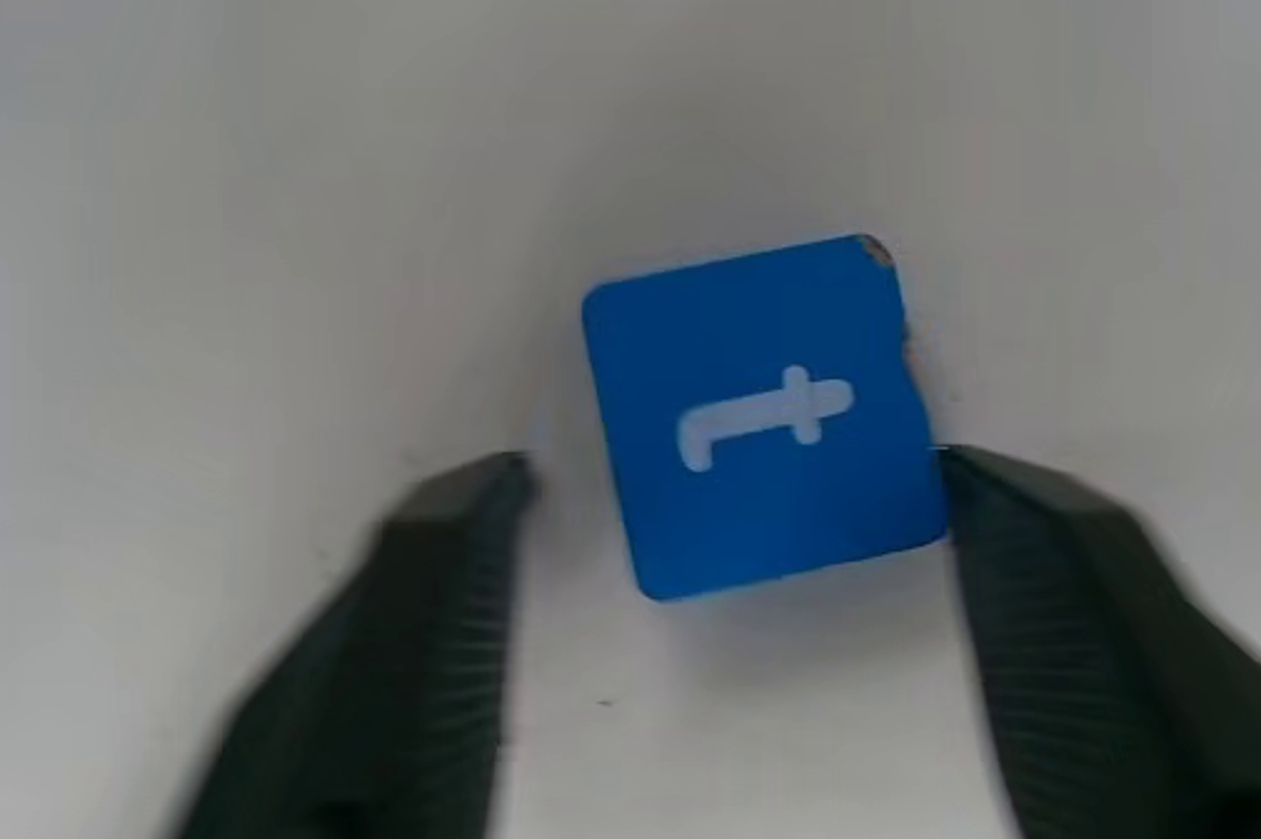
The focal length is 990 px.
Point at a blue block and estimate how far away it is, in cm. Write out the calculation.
Position in the image: (770, 450)
Opposite edges: (731, 259), (796, 570)
Size in the image = sqrt((796 - 731)^2 + (570 - 259)^2) = 318 px
Physical size: about 3.2 cm
Depth = focal length * physical size / size in the image = 990 * 3.2 / 318 = 10.0 cm
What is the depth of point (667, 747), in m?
0.10
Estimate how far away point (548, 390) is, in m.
0.12
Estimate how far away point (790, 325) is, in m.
0.10
